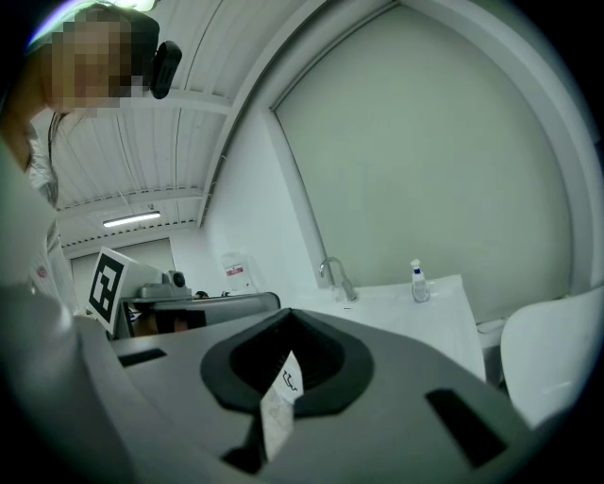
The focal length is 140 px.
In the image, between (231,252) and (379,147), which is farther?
(231,252)

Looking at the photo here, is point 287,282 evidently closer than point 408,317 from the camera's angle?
No

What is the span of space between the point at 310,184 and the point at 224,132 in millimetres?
1308

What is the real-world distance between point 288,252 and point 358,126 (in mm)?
989

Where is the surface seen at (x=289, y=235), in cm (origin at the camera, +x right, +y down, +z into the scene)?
(-7.9, -3.9, 105.4)

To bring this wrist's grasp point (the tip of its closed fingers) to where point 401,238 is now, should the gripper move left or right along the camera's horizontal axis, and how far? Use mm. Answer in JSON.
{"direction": "right", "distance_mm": 547}

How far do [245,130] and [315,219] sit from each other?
4.190 ft

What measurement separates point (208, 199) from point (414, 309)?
3554 millimetres

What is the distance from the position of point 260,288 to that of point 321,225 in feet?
3.507

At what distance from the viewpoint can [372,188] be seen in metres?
0.725

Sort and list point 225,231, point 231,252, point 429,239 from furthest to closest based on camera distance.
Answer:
point 225,231 → point 231,252 → point 429,239

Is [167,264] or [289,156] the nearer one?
[289,156]

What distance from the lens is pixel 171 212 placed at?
272.4 cm

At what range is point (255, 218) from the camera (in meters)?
1.376

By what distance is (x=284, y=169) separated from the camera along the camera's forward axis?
3.315ft

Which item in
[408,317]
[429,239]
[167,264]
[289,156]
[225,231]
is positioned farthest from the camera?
[167,264]

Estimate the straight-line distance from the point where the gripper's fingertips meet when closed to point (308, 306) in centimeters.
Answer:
81.9

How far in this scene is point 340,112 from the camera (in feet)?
2.409

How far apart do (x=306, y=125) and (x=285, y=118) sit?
1.008 ft

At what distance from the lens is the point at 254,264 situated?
1.569 metres

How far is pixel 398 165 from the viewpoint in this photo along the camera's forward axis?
23.63 inches

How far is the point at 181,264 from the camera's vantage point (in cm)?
327.7

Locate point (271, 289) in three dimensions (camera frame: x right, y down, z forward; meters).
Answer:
(-0.290, 0.495, 1.394)

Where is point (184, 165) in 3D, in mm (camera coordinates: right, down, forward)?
(-1802, -1176, 1714)

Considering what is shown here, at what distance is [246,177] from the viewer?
138.2cm

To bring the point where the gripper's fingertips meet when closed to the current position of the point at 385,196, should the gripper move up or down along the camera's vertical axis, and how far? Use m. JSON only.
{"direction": "up", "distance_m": 0.296}

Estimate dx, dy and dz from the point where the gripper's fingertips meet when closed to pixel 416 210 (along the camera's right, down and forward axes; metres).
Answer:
(0.590, -0.207, 0.480)
